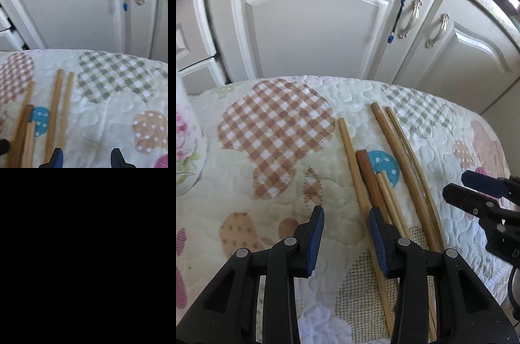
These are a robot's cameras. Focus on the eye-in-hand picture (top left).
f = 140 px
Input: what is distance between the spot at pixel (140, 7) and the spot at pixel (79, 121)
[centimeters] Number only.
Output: 28.7
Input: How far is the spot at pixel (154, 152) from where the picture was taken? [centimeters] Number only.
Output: 11.9
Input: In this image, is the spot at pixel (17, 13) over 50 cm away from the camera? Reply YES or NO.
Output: NO
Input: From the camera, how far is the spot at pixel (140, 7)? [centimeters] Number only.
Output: 27.4
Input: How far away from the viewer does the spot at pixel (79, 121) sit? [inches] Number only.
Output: 6.2
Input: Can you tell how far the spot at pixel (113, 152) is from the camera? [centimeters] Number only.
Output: 10.2
